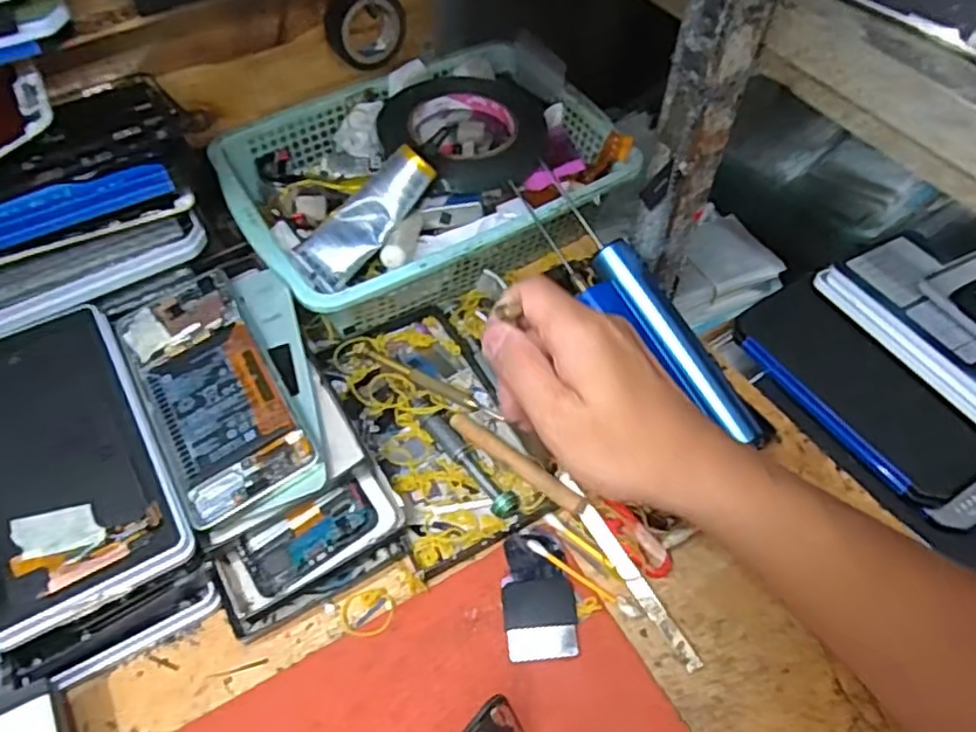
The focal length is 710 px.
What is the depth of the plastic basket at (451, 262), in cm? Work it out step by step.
Edges: (251, 246), (607, 117)
Physical span ~ 28.0 cm
Span in pixels = sqrt((607 - 251)**2 + (246 - 117)**2) = 379 px
Distance = focal length * physical span / span in pixels = 710 * 28.0 / 379 = 52.5 cm
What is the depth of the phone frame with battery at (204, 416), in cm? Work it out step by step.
Edges: (181, 283), (266, 495)
Physical span ~ 13.3 cm
Span in pixels = sqrt((266 - 181)**2 + (495 - 283)**2) = 228 px
Distance = focal length * physical span / span in pixels = 710 * 13.3 / 228 = 41.4 cm
